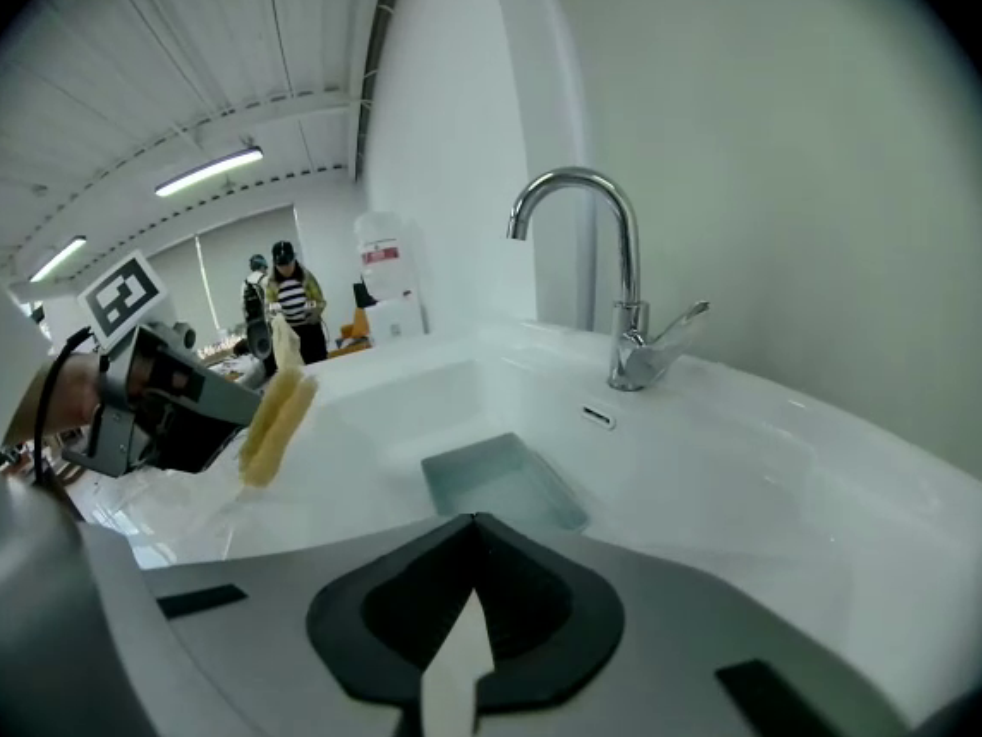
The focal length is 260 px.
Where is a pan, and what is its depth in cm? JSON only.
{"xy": [503, 480], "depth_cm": 38.1}
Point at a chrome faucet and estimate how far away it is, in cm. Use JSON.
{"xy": [627, 337], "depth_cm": 27.8}
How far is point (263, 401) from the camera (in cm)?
17.0
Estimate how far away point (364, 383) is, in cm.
47.0
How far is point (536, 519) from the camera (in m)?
0.310
